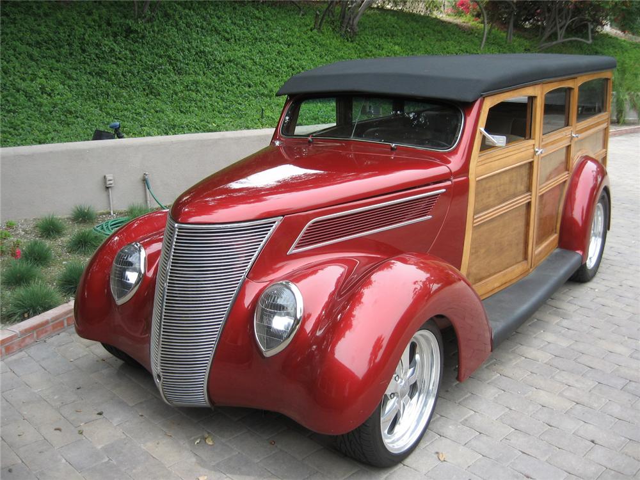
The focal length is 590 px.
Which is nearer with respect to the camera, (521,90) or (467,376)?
(467,376)

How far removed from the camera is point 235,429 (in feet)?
10.1

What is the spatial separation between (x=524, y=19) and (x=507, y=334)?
57.5 ft

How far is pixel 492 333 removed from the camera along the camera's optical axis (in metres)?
3.32

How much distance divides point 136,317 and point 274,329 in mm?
955

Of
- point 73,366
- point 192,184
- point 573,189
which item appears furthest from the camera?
point 192,184

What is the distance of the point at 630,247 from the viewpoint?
235 inches

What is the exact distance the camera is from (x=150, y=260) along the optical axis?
3250 millimetres

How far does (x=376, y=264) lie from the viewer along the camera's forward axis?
291 centimetres

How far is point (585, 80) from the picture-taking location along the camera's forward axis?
4.73 m

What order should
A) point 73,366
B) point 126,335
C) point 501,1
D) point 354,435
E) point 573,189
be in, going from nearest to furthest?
point 354,435, point 126,335, point 73,366, point 573,189, point 501,1

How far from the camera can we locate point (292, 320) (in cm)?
254

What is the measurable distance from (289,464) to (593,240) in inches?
144

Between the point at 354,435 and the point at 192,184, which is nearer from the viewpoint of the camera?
the point at 354,435

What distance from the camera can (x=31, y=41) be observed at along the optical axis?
8859 millimetres

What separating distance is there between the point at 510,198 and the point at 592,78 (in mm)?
1769

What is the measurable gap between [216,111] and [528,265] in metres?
6.06

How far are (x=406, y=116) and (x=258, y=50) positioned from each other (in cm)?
805

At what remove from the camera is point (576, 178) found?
15.5 feet

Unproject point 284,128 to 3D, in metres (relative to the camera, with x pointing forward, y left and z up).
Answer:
(4.17, 0.25, 0.78)

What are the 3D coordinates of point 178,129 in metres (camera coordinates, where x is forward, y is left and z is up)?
(8.12, 1.94, 1.52)

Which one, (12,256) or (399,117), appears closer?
(399,117)

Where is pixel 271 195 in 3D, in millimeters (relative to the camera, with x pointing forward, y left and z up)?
(2811, 233, 212)
